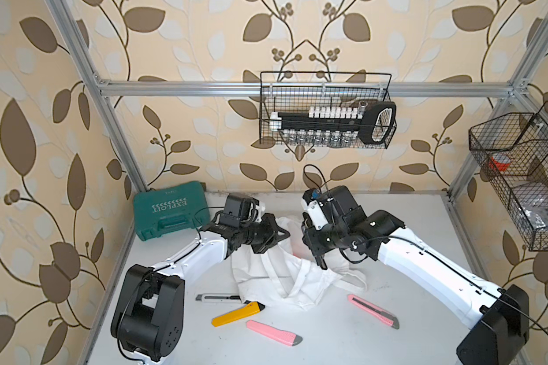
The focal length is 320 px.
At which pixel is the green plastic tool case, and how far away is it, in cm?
(177, 207), 111.9 cm
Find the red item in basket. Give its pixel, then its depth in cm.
(497, 161), 88.8 cm
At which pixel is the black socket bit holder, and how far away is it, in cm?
(318, 126), 87.3 cm
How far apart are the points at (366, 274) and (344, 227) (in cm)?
37.4
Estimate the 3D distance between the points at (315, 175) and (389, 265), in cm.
69.1
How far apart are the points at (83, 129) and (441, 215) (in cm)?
121.1
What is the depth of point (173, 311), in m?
0.49
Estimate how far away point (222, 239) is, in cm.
65.7
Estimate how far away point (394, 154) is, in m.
1.13
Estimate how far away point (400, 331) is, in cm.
90.0
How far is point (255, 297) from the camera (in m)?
0.90
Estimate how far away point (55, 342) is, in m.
0.79
